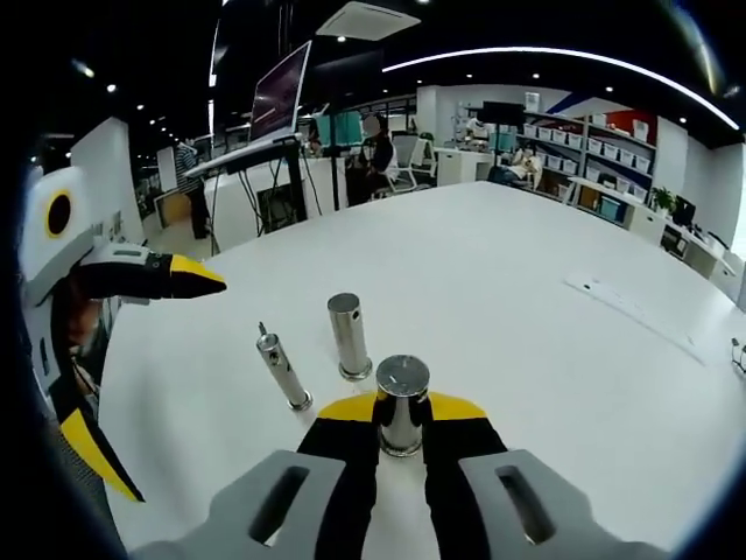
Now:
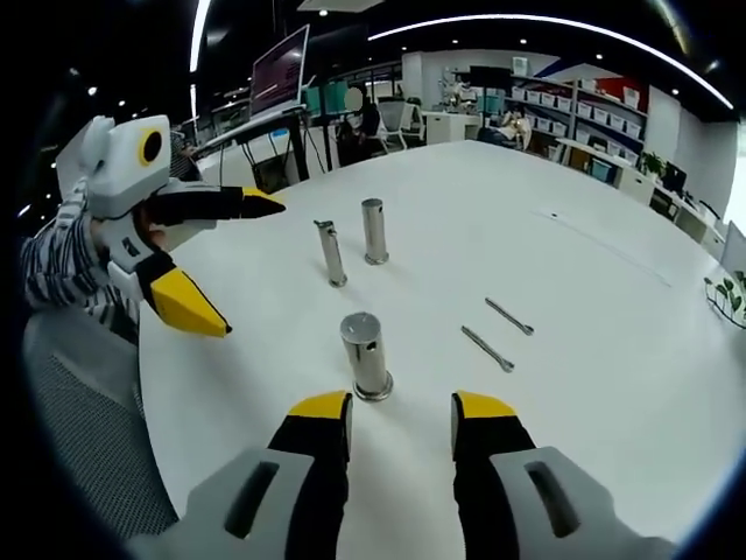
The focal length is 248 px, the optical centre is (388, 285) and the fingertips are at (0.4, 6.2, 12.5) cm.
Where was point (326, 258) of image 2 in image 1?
[278, 381]
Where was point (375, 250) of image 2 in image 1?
[353, 360]
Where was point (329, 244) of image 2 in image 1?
[279, 369]
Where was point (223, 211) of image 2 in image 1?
[151, 289]
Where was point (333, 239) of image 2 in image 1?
[282, 364]
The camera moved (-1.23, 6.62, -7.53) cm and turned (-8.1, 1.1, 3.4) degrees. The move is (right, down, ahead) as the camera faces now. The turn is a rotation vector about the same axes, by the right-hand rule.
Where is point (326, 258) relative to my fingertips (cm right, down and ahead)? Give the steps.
Same point in image 1: (278, 381)
Lens distortion: too large to triangulate
Depth by eye ≈ 21.3 cm
Right of the camera = (x - centre x) × depth / focal length = (326 - 388) × 21.3 / 248 = -5.3 cm
Down from the camera = (y - centre y) × depth / focal length = (258 - 285) × 21.3 / 248 = -2.3 cm
Offset = (right, down, depth) - fingertips = (-5.3, -2.3, 21.3) - (0.4, 6.2, 12.5) = (-5.7, -8.5, 8.8) cm
Would the fingertips close on that exact spot? no
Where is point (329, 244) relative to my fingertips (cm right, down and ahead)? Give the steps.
Same point in image 1: (279, 369)
Lens distortion: too large to triangulate
Depth by eye ≈ 20.1 cm
Right of the camera = (x - centre x) × depth / focal length = (329 - 388) × 20.1 / 248 = -4.8 cm
Down from the camera = (y - centre y) × depth / focal length = (244 - 285) × 20.1 / 248 = -3.3 cm
Offset = (right, down, depth) - fingertips = (-4.8, -3.3, 20.1) - (0.4, 6.2, 12.5) = (-5.2, -9.5, 7.6) cm
Would the fingertips close on that exact spot? no
